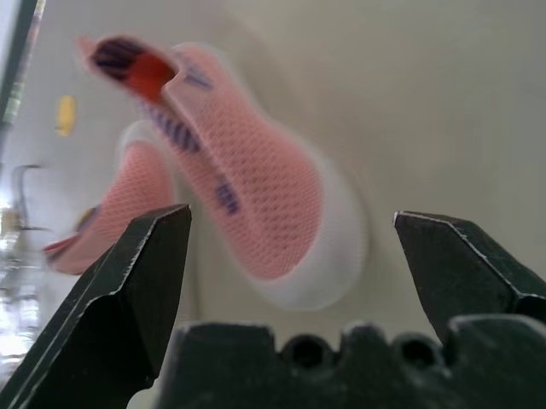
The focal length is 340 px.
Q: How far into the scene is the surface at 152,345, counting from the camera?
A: 6.6 centimeters
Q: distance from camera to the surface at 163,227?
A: 7.9 centimeters
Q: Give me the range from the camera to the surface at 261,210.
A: 15.2 centimeters
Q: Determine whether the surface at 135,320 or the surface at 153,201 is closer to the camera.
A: The surface at 135,320
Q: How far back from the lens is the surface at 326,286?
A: 14.8 centimeters
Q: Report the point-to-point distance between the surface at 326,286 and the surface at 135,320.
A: 10.2 centimeters
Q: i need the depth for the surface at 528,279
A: 6.2 centimeters
